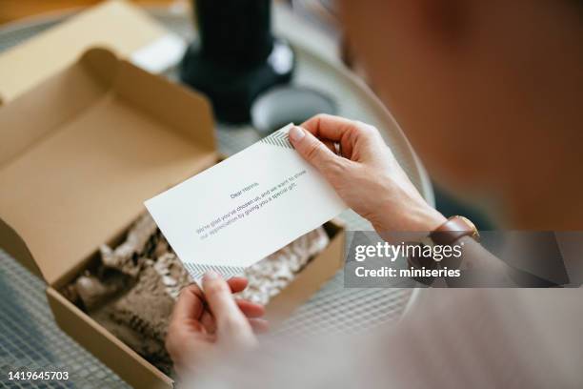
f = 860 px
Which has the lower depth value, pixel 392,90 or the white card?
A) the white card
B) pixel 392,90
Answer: B
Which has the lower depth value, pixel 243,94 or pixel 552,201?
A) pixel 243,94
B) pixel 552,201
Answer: B
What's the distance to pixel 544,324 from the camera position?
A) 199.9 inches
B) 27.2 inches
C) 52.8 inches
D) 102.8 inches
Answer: B
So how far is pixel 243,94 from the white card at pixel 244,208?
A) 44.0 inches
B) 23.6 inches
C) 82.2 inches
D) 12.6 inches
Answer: D
